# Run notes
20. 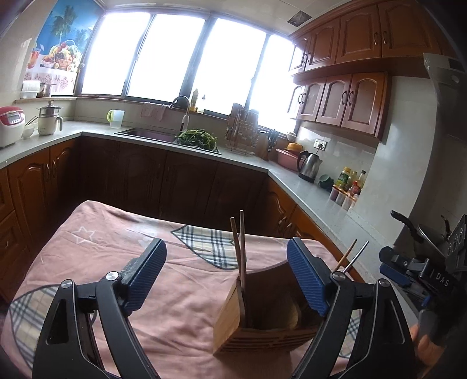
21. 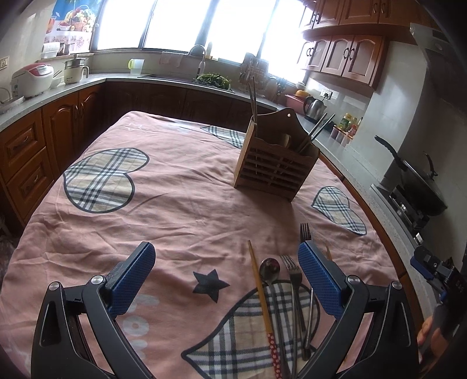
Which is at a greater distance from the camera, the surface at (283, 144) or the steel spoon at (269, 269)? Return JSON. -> {"answer": "surface at (283, 144)"}
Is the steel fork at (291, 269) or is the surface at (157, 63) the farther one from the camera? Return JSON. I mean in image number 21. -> {"answer": "surface at (157, 63)"}
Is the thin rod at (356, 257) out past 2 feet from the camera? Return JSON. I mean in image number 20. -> {"answer": false}
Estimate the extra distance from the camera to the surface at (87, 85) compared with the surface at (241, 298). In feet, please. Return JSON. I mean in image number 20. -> {"answer_ft": 4}
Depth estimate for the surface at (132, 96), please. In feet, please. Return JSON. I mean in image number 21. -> {"answer_ft": 4}
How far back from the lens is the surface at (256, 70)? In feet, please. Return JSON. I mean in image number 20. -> {"answer_ft": 5}
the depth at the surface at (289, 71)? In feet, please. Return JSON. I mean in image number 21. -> {"answer_ft": 6}
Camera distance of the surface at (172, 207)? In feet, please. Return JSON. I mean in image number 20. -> {"answer_ft": 4}
